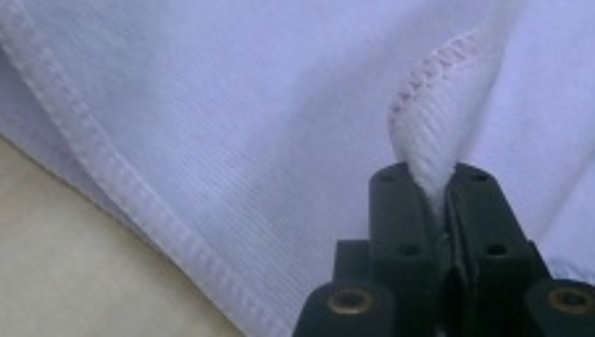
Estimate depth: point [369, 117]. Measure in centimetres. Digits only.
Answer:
16.5
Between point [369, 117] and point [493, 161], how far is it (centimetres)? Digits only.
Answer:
4.1
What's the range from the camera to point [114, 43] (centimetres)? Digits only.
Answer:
14.5
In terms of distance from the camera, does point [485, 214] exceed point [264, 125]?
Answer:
No.
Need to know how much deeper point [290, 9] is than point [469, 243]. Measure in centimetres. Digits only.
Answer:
9.7
